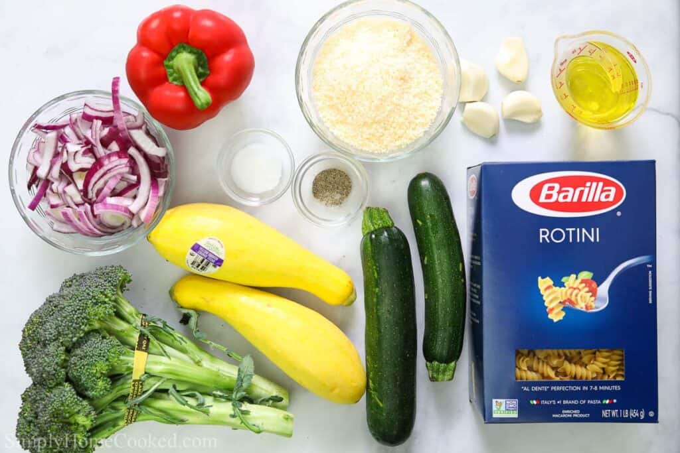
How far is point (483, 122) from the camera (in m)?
0.622
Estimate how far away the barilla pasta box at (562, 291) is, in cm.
55.3
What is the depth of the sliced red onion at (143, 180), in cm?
58.2
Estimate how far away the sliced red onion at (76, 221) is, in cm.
58.1
